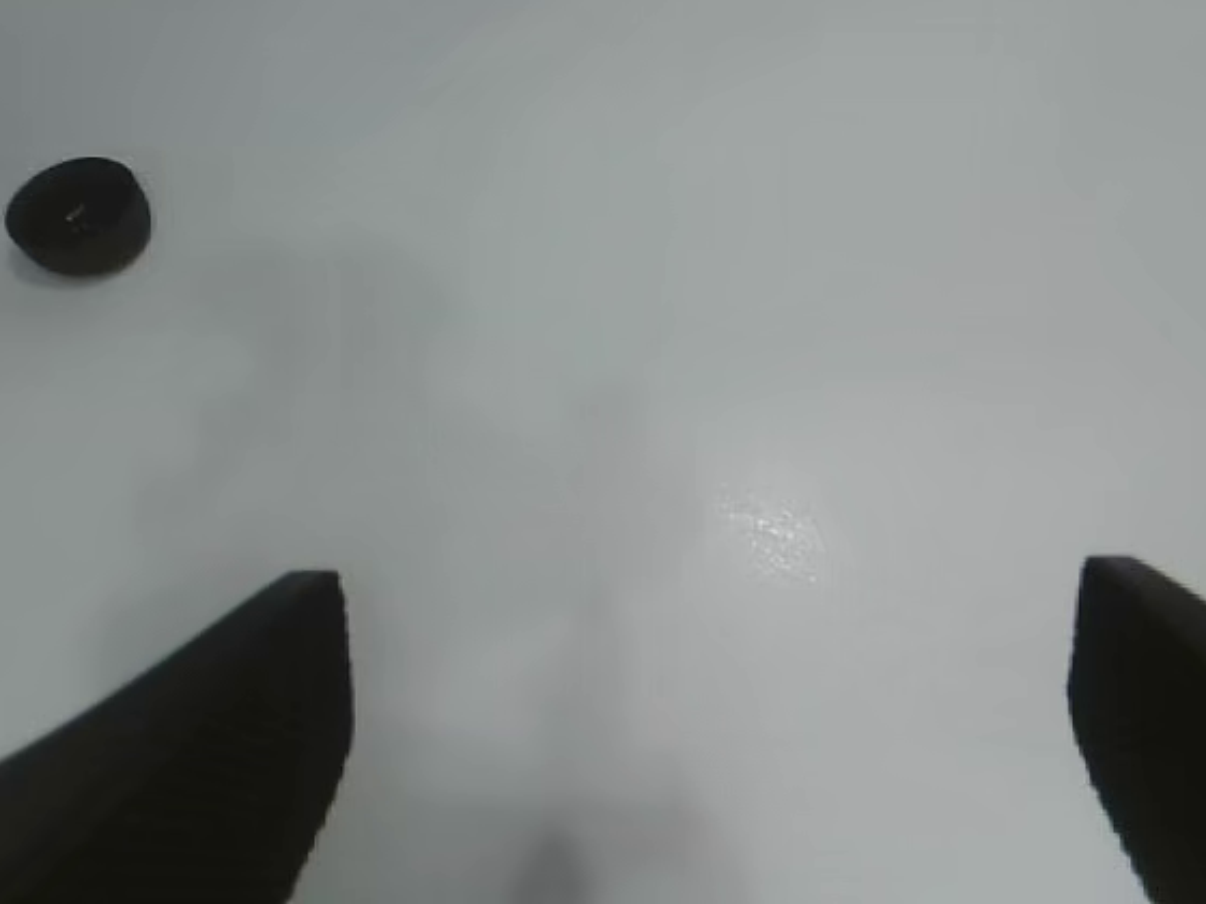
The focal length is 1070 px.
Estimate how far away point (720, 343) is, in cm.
40.7
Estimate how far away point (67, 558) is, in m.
0.357
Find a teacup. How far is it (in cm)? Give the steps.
Location: (78, 216)
Endpoints: (37, 264), (129, 171)
Size in pixels = √((129 − 37)² + (264 − 171)²) = 131 px
Physical size ≈ 4.8 cm
Depth = focal length × physical size / size in pixels = 1070 × 4.8 / 131 = 39.2 cm
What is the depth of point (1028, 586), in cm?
36.5
